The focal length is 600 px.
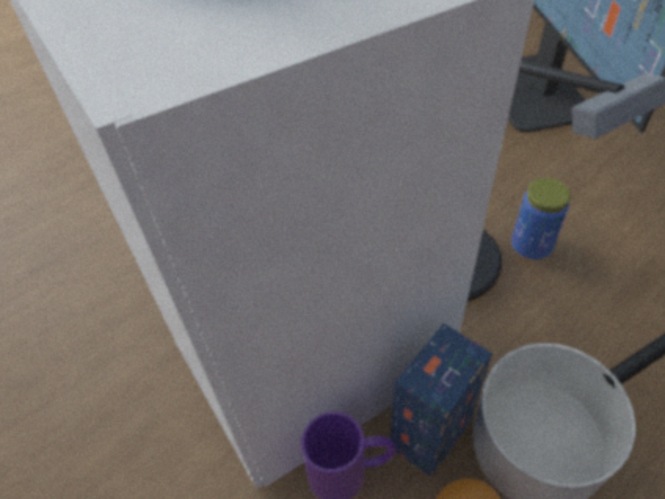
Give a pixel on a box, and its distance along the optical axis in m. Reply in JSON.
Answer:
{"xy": [436, 397], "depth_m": 0.586}

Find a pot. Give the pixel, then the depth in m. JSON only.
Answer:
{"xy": [563, 418], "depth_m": 0.738}

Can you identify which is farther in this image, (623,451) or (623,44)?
(623,44)

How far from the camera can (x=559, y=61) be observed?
108.5 cm

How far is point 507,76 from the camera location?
1.442 feet

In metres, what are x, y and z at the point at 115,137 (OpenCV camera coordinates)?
(-0.106, -0.055, 0.311)

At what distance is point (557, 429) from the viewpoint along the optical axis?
730 mm

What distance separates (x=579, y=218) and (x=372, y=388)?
0.488 meters

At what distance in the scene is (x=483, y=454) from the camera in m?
0.683

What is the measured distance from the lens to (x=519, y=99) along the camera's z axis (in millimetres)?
1139

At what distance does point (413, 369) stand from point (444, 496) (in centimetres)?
15.1

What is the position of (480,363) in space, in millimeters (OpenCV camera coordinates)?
(153, 117, 607)

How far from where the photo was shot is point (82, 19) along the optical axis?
14.38 inches

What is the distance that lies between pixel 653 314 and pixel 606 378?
214 mm

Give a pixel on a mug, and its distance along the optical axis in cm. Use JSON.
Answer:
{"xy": [334, 451], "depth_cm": 73.2}

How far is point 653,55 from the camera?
80.2 cm

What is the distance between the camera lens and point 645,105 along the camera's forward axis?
1.623 ft

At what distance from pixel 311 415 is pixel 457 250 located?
0.238m

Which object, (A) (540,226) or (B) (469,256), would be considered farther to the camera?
(A) (540,226)
